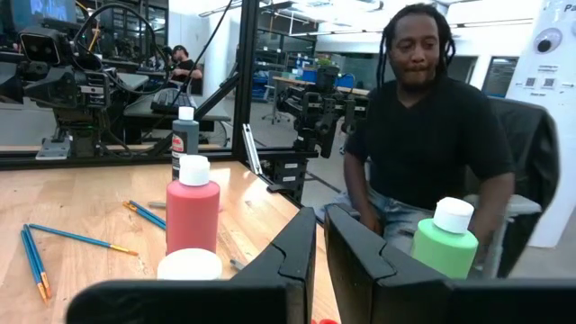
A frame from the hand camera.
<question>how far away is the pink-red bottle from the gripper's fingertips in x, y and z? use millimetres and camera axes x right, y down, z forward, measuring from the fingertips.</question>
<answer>(-98, 6, 152)</answer>
